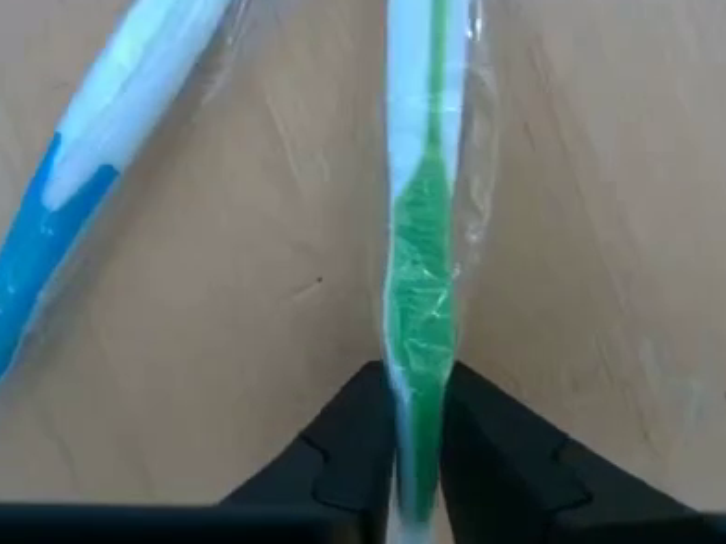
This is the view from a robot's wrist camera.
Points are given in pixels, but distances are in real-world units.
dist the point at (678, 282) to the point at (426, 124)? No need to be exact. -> 2 inches
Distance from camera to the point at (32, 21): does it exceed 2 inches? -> Yes
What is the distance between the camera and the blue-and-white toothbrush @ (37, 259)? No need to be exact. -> 4 inches
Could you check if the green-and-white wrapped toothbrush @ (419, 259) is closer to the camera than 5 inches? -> Yes
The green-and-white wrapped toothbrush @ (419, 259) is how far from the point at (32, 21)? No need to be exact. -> 3 inches
